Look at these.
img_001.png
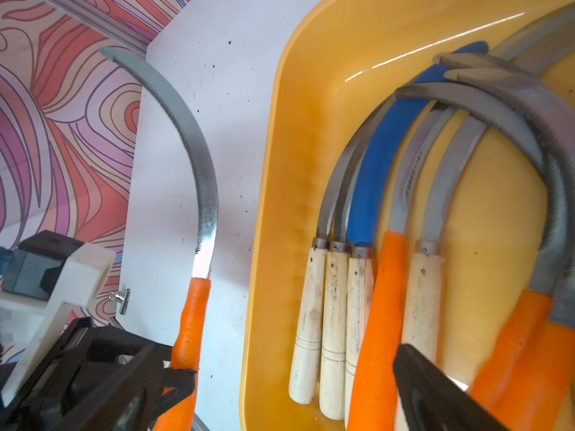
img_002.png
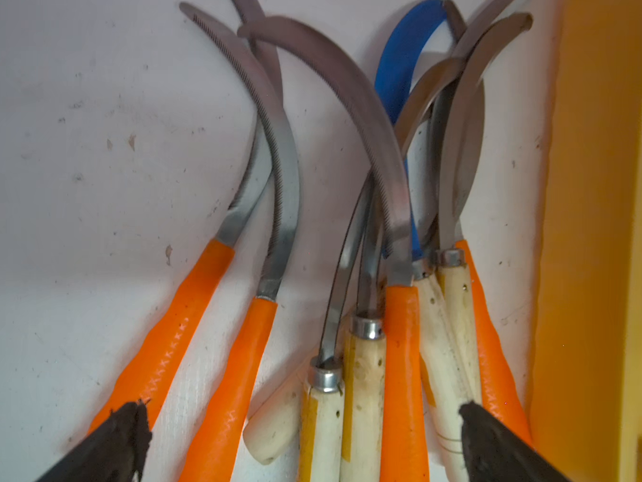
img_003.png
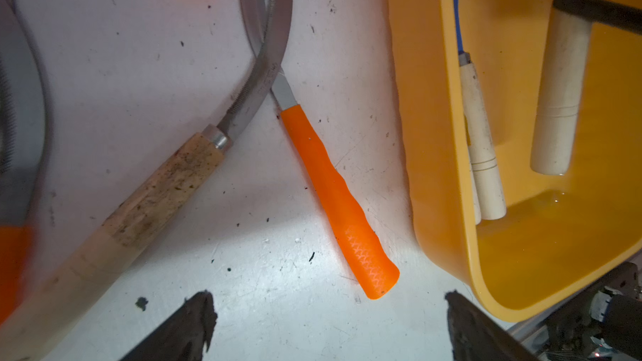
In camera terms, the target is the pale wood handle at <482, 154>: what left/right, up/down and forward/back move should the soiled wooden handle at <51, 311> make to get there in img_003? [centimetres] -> 26 cm right; 8 cm up; 9 cm forward
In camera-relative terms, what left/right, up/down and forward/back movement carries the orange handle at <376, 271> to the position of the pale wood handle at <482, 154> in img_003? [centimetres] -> 9 cm right; 8 cm up; 3 cm forward
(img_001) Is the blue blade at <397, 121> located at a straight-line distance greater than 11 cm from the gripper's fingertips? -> yes
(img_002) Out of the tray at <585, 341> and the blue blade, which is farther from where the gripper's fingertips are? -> the blue blade
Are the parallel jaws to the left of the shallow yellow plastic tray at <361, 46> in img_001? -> yes
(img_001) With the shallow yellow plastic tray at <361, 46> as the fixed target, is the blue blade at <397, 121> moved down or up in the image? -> up
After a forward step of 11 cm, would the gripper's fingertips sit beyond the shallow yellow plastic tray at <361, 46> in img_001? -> no
